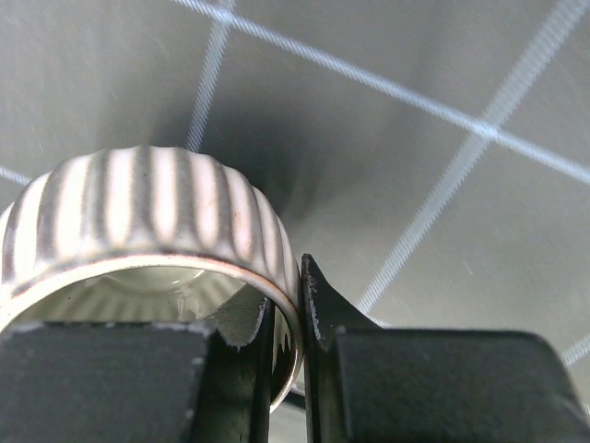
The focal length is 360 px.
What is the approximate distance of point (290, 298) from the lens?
10.6 centimetres

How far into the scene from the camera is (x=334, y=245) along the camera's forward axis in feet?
0.555

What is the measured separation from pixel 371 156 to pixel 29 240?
0.115m

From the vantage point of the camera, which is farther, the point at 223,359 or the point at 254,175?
the point at 254,175

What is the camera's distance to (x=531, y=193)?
141mm

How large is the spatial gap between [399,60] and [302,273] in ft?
0.268

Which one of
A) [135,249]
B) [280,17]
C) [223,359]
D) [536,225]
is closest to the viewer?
[223,359]

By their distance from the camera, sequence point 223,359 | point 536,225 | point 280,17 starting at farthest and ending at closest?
point 536,225, point 280,17, point 223,359

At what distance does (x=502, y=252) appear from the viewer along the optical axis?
0.156 metres

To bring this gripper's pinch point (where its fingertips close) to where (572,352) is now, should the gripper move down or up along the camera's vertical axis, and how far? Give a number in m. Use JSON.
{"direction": "down", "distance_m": 0.047}

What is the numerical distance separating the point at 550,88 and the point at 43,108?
0.203 meters

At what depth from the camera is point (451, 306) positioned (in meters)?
0.175

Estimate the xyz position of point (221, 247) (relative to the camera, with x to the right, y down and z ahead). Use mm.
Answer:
(-19, 7, 93)

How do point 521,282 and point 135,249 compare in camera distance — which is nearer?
point 135,249

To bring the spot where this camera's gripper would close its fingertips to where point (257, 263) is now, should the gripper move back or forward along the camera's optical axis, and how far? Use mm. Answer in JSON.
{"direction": "back", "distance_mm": 51}

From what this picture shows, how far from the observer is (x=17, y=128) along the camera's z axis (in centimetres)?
16.7

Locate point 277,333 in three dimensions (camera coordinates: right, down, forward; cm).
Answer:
(-0.6, 3.6, 11.7)

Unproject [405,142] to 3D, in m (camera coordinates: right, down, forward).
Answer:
(0.042, -0.030, 0.139)

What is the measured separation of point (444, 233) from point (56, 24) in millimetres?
179

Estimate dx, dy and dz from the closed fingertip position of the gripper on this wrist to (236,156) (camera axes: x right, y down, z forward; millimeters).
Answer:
(-23, -46, 5)

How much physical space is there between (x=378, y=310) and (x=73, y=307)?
0.444ft

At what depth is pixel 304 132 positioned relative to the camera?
144 millimetres

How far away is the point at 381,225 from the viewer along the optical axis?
0.524 feet

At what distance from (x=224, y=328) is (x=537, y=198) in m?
0.131

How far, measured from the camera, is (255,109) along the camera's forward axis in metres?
0.143

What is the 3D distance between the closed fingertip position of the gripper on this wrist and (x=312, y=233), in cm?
2.4
